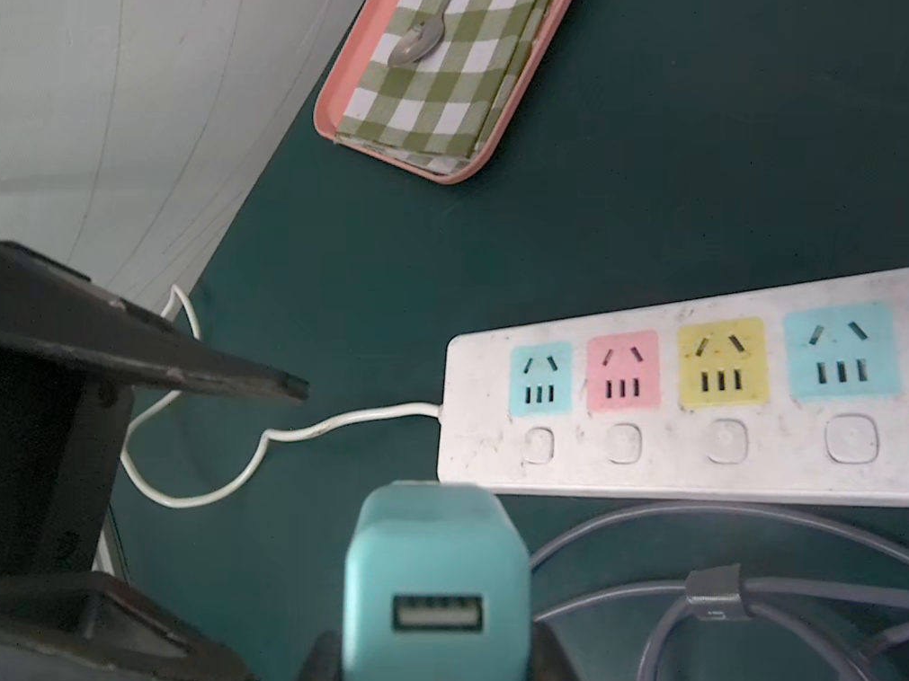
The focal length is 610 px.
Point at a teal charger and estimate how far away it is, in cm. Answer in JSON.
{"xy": [436, 561], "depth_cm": 8.1}
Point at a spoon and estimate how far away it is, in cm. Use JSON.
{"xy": [424, 36], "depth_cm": 48.1}
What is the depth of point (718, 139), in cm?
32.1
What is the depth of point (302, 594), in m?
0.392
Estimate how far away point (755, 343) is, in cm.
25.0
